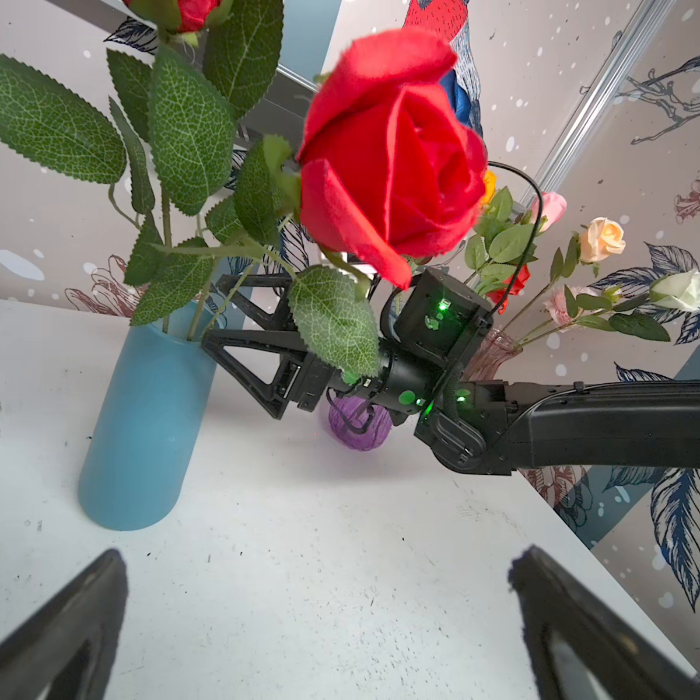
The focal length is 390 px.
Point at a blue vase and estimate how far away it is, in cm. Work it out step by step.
Pixel: (137, 460)
Opposite edges: (104, 401), (198, 430)
Size in the image = sqrt((198 - 104)^2 + (430 - 401)^2) = 98 px
Actual size: about 8.3 cm
Distance = focal length * actual size / size in the image = 390 * 8.3 / 98 = 33.0 cm
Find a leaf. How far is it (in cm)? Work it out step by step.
Pixel: (51, 127)
Opposite edges: (9, 146), (54, 79)
Size in the image = sqrt((54 - 9)^2 + (146 - 79)^2) = 81 px
Actual size: about 3.6 cm
Distance = focal length * actual size / size in the image = 390 * 3.6 / 81 = 17.3 cm
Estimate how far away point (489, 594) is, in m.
0.526
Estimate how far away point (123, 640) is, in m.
0.323
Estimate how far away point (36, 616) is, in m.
0.072
